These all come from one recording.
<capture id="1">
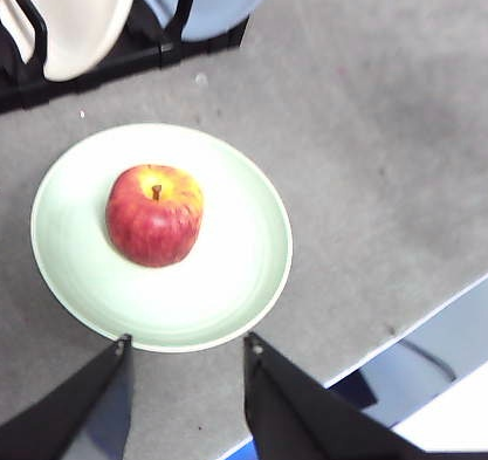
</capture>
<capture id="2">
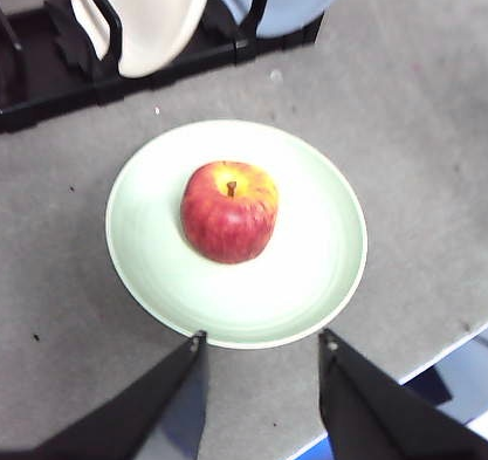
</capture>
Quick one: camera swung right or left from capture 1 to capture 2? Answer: left
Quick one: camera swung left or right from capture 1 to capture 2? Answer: left
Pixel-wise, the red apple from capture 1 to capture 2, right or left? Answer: right
